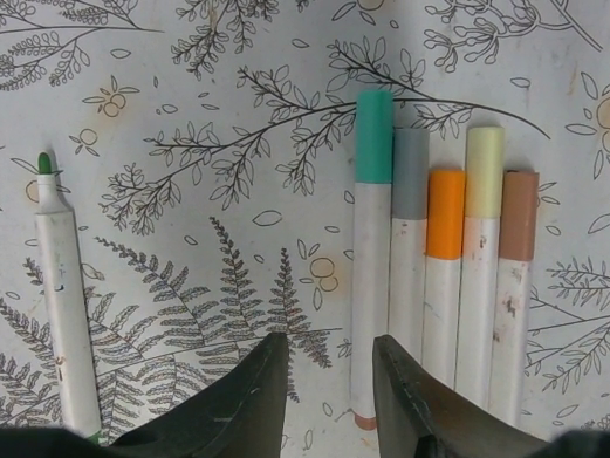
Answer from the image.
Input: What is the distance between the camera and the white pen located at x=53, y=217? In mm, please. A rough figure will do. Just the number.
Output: 174
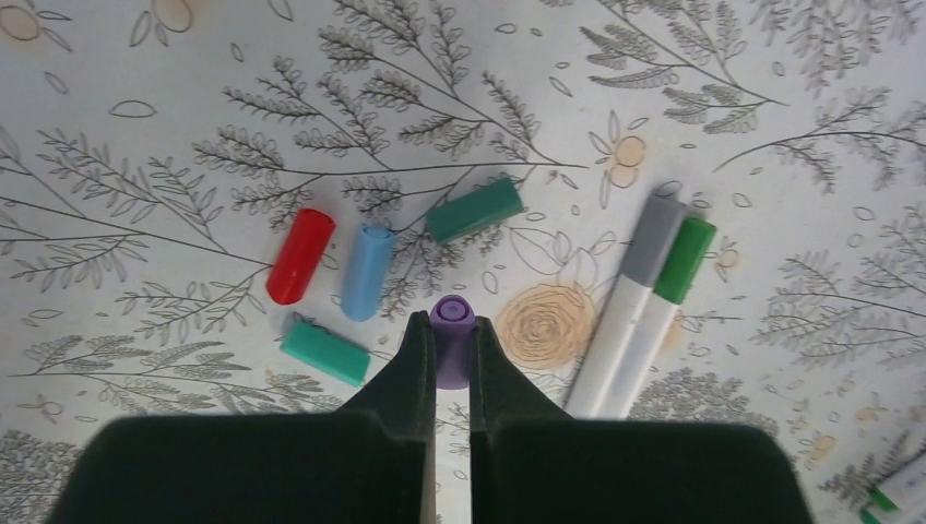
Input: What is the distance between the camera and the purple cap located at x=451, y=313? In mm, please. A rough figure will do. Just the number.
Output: 134
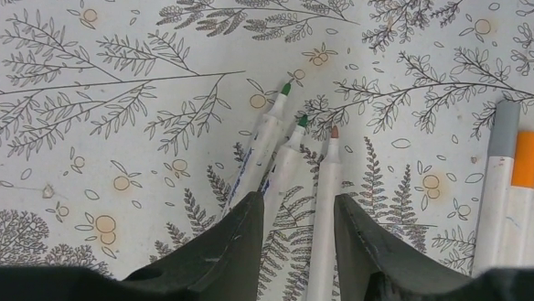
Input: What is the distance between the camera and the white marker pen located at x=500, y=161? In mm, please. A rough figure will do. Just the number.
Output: 212
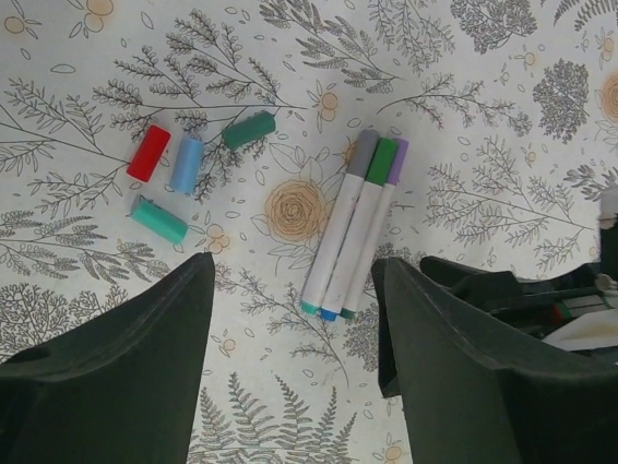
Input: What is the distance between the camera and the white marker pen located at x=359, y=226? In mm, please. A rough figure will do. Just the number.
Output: 301
